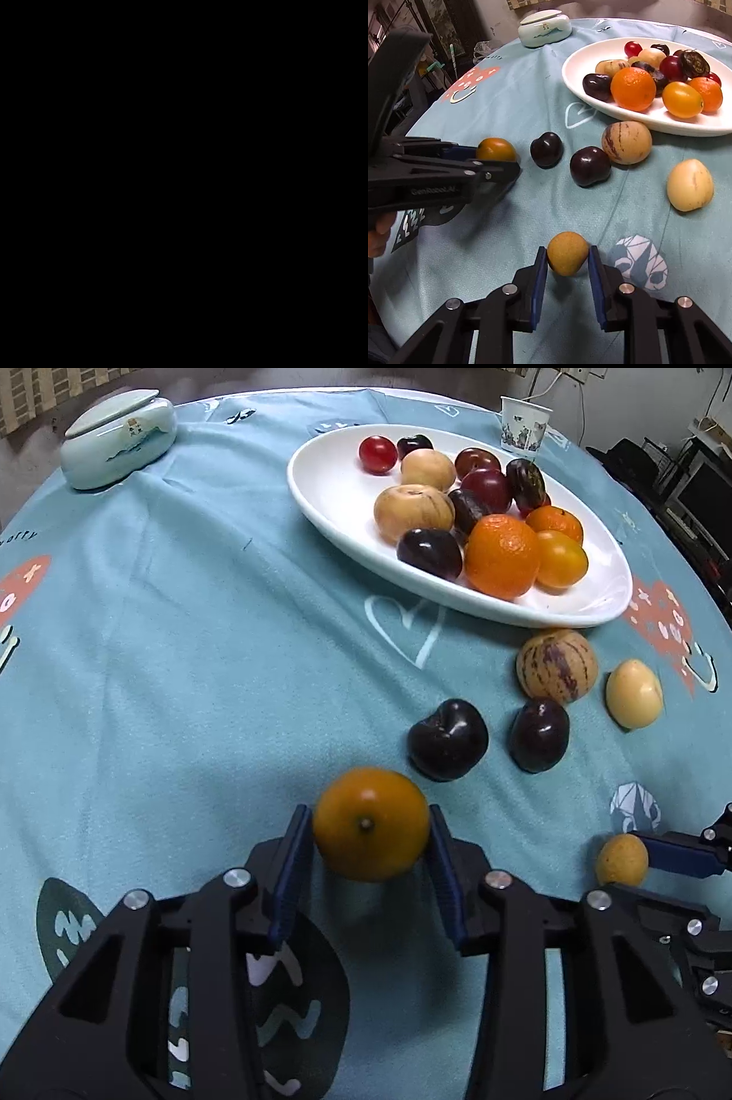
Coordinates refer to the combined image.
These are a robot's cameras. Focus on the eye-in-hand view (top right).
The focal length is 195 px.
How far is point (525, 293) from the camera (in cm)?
7.7
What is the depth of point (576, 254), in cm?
10.9
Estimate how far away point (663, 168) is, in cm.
14.8
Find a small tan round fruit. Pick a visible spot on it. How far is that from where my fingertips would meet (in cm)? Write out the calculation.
Where the fingertips would meet: pixel (570, 257), depth ≈ 12.9 cm
Small tan round fruit: pixel (568, 253), depth ≈ 10.8 cm
Forward = object depth − fingertip depth = 10.8 − 12.9 = -2.1 cm
Right of the fingertips ≈ -0.2 cm
Down from the fingertips ≈ -0.8 cm
Total distance = √(forward² + right² + down²) = √((-2.1)² + (-0.2)² + (-0.8)²) = 2.3 cm
